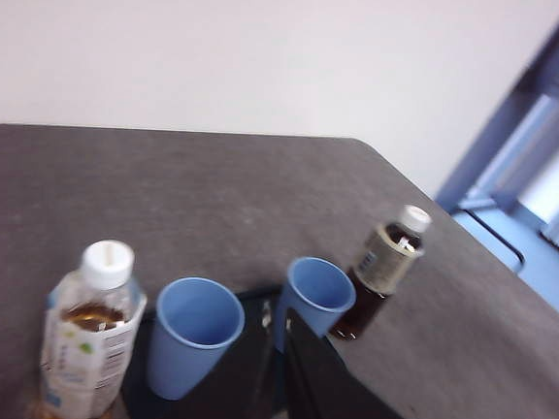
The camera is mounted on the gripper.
Q: Estimate how far from the lens the yellow bottle near 87,343 is.
Options: 0.165 m | 0.304 m | 0.089 m
A: 0.304 m
Q: is the camera less than 0.3 m away from pixel 91,178
Options: Yes | No
A: No
Q: Which of pixel 195,269 or pixel 149,106 is the shorter distance from the camera?
Options: pixel 149,106 | pixel 195,269
A: pixel 195,269
Q: what is the distance from camera to pixel 241,83 minus the distance to pixel 51,17
Options: 0.274 m | 0.498 m
A: 0.274 m
Q: How far off is pixel 225,222 from whoever took this picture?
Options: 0.735 m | 1.422 m | 0.379 m | 2.754 m
A: 0.735 m
Q: Based on this photo, what's the distance between the yellow bottle near 87,343 and pixel 88,209?
Options: 0.374 m | 0.649 m | 0.215 m
A: 0.374 m
Q: What is the depth value of pixel 88,209?
Options: 1.208 m | 2.292 m | 0.336 m | 0.637 m
A: 0.637 m
Q: Pixel 149,106 from pixel 195,269, distance?
Options: 0.379 m | 0.627 m
A: 0.379 m
